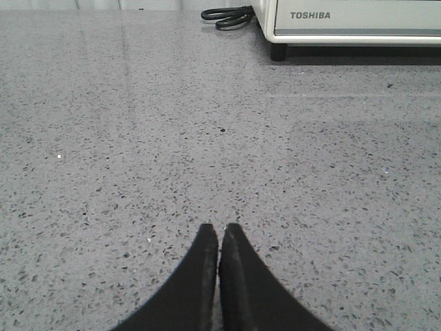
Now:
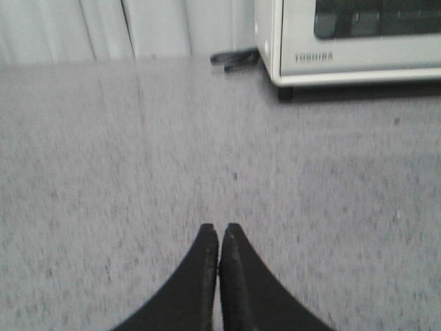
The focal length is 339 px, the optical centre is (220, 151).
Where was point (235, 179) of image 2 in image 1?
[222, 135]
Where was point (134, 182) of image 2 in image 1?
[116, 132]
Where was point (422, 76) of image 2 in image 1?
[418, 40]
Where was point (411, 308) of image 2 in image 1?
[394, 261]
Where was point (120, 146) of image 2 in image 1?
[102, 96]
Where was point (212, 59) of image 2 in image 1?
[203, 15]
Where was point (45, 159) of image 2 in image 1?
[21, 105]
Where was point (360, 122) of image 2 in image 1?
[352, 85]
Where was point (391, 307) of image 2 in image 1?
[374, 259]
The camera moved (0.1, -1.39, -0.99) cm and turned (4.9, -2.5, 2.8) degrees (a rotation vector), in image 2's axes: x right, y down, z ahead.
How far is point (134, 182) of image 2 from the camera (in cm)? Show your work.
Same point in image 1: (116, 132)
Lens distortion: small
Without the rotation = (116, 132) rotated by (-4.9, 2.5, -2.8) degrees = (132, 166)
Parallax in y = 166 - 182 = -16 px
Pixels from centre = 166 - 151 = 15 px
Depth = (focal length * move down - pixels from centre * move ahead) / parallax = (339 * (-1.39) - 15 * (-0.99)) / (-16) = (-471.21 - (-14.85)) / (-16) = -456.36 / (-16) = 28.5 cm
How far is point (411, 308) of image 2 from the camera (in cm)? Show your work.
Same point in image 1: (394, 261)
Lens distortion: small
Without the rotation = (394, 261) rotated by (-4.9, 2.5, -2.8) degrees = (425, 288)
Parallax in y = 288 - 308 = -20 px
Pixels from centre = 288 - 151 = 137 px
Depth = (focal length * move down - pixels from centre * move ahead) / parallax = (339 * (-1.39) - 137 * (-0.99)) / (-20) = (-471.21 - (-135.63)) / (-20) = -335.58 / (-20) = 16.8 cm
